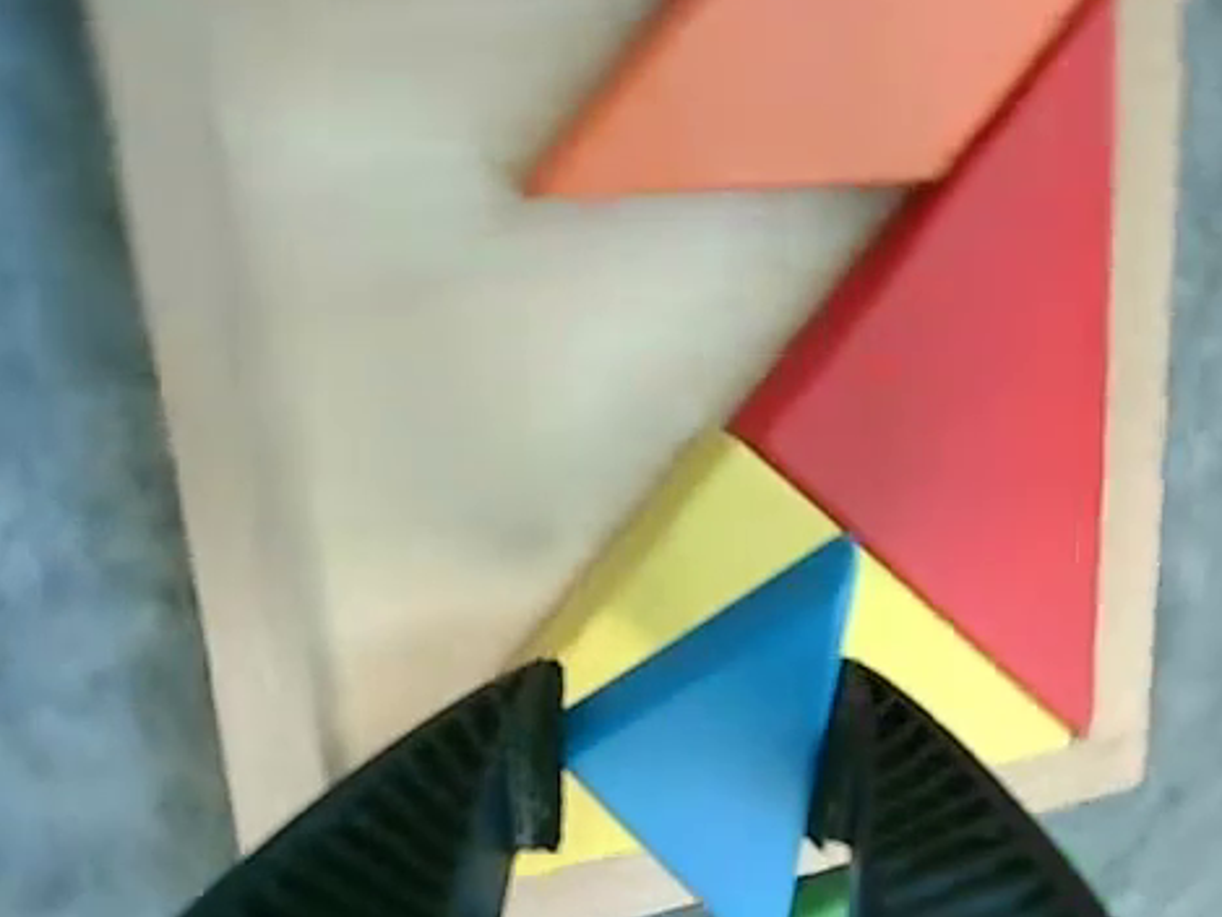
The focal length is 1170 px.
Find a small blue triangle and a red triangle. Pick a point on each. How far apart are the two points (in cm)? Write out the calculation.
Small blue triangle: pixel (699, 746), depth: about 11.2 cm
Red triangle: pixel (936, 407), depth: about 14.2 cm
Offset across the image: about 4.6 cm
Depth offset = 14.2 - 11.2 = 3.0 cm
Total distance = sqrt(offset across the image^2 + depth offset^2) = sqrt(4.6^2 + 3.0^2) = 5.5 cm
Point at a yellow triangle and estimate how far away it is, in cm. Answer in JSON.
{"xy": [720, 524], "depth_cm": 13.6}
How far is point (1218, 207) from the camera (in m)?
0.163
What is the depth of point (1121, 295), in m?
0.149
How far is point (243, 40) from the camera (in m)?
0.115
